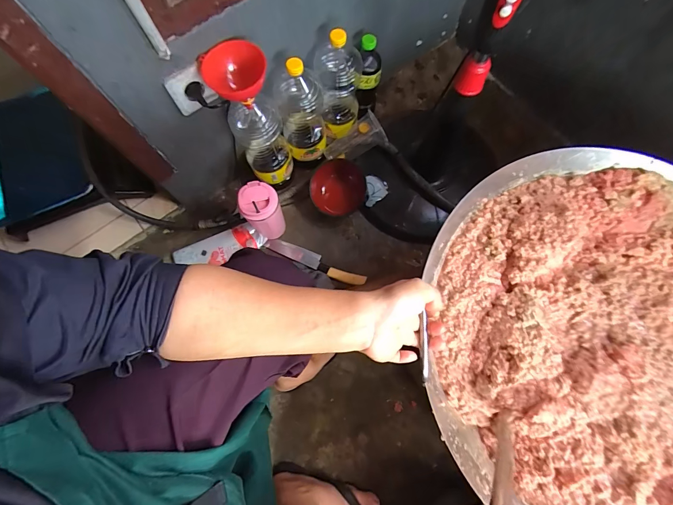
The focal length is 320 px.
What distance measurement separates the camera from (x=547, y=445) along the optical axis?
460mm

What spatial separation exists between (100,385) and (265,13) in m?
0.61

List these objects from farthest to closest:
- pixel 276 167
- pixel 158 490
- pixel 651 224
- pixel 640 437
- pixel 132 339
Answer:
pixel 276 167 > pixel 651 224 > pixel 640 437 > pixel 158 490 > pixel 132 339

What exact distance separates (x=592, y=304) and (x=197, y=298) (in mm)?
554

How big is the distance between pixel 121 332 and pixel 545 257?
0.55m

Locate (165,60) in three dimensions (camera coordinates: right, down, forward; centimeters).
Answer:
(-27.2, -30.6, 51.2)

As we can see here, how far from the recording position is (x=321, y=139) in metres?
0.78

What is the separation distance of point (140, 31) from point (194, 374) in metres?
0.48

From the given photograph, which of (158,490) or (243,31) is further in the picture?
(243,31)

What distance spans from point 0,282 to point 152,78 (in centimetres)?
44.8

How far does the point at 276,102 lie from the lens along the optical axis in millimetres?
704

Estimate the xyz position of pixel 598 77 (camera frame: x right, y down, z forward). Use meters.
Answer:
(0.586, -0.391, 0.718)

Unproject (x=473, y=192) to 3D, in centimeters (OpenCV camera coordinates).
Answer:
(22.0, -9.5, 51.5)

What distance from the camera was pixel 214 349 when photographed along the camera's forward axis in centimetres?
29.2

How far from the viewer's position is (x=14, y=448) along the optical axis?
19.6 centimetres

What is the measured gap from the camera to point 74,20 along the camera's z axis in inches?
16.30

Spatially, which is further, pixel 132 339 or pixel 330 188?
pixel 330 188

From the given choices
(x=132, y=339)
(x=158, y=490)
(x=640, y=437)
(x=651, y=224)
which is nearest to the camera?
(x=132, y=339)

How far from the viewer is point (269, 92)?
2.340ft

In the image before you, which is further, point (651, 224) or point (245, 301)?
point (651, 224)

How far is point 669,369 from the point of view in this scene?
471 millimetres

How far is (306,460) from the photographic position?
2.290ft

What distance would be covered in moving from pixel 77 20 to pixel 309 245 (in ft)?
1.92
